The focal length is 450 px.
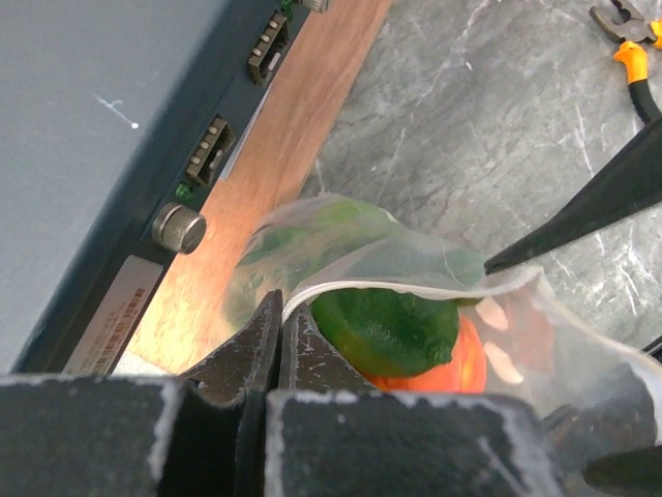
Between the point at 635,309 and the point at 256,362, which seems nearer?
the point at 256,362

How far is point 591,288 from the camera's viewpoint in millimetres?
380

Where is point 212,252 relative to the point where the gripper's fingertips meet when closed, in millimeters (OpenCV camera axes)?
(-90, -15, 238)

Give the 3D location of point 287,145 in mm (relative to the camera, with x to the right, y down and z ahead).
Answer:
(-40, -92, 398)

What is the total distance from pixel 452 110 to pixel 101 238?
1.250 feet

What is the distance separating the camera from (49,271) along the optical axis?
74mm

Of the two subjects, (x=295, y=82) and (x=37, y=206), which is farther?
(x=295, y=82)

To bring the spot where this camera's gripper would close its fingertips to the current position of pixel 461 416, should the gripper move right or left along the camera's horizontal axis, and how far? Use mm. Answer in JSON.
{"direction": "right", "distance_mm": 24}

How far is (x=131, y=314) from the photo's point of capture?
0.107 metres

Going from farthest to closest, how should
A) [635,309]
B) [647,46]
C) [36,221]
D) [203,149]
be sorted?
[647,46] > [635,309] > [203,149] > [36,221]

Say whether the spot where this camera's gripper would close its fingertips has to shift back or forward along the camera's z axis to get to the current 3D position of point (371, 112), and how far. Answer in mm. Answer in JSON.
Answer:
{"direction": "forward", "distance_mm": 263}

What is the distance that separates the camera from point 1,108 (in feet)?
0.257

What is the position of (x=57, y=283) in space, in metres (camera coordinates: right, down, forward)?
(-0.048, 0.006, 0.075)

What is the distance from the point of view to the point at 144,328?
0.381 meters

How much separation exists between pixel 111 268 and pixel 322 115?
1.112 feet

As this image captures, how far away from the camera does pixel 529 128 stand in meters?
0.402

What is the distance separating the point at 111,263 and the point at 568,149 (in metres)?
0.408

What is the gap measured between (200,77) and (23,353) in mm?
60

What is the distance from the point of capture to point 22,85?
79mm

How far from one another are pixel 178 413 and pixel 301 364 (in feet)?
0.176

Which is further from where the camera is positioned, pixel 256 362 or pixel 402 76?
pixel 402 76

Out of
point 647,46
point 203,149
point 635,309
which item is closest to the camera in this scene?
point 203,149

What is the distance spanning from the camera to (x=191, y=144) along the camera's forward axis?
97 millimetres

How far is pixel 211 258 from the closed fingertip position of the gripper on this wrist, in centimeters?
25.4

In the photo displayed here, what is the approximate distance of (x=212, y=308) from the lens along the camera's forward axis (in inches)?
14.94

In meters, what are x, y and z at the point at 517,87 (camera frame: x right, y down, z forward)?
(0.167, -0.144, 0.408)

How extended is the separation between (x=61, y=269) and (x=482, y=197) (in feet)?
1.212
